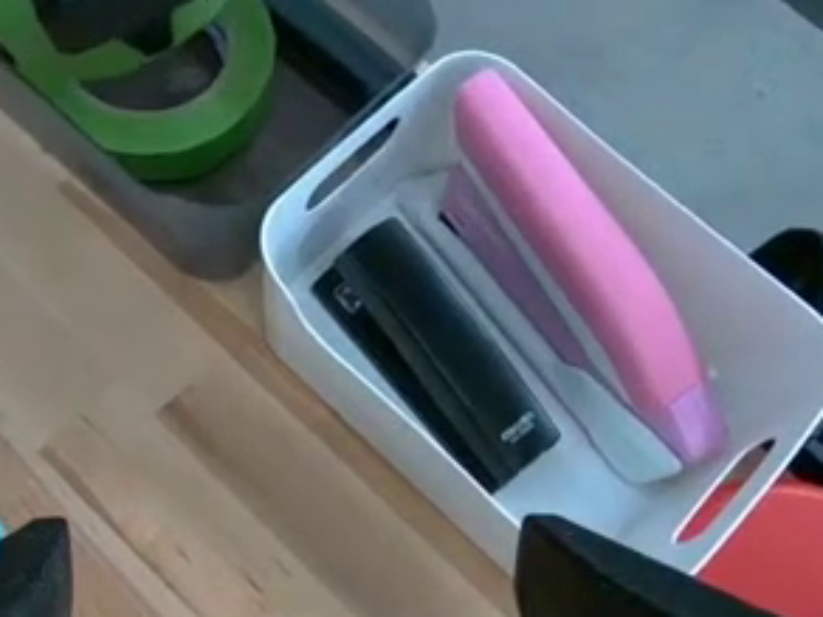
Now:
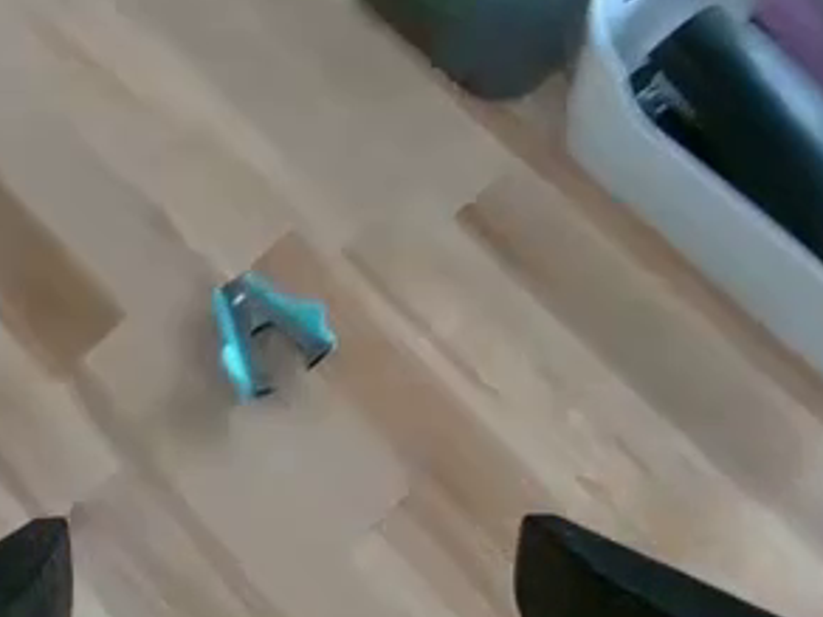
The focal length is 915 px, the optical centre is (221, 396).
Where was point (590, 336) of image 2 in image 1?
[289, 536]
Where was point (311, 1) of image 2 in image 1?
[17, 179]
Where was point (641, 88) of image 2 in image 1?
[331, 286]
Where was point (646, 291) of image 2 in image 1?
[344, 487]
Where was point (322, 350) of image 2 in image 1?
hidden
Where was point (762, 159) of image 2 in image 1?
[439, 365]
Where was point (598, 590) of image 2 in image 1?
on the gripper
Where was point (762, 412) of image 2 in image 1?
[453, 610]
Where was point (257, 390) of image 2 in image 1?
out of view
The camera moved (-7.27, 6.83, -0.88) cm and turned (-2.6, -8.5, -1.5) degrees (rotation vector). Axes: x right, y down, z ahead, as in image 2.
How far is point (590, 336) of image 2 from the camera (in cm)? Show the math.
Same point in image 1: (289, 536)
Lens distortion: small
Without the rotation = (289, 536) rotated by (2.6, 8.5, 1.5) degrees = (424, 500)
Disparity in x = 424 − 590 = -166 px
Pixels from centre = 424 − 221 = 203 px
Depth = (focal length × move right − pixels from centre × move ahead) ÷ disparity = (915 × (-7.27) − 203 × (-0.88)) ÷ (-166) = (-6652.05 − (-178.64)) ÷ (-166) = -6473.41 ÷ (-166) = 39.0 cm
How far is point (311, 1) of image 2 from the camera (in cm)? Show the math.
Same point in image 1: (17, 179)
Lens distortion: small
Without the rotation = (17, 179) rotated by (2.6, 8.5, 1.5) degrees = (161, 136)
Disparity in x = 161 − 311 = -150 px
Pixels from centre = 161 − 221 = -60 px
Depth = (focal length × move right − pixels from centre × move ahead) ÷ disparity = (915 × (-7.27) − (-60) × (-0.88)) ÷ (-150) = (-6652.05 − 52.8) ÷ (-150) = -6704.85 ÷ (-150) = 44.7 cm
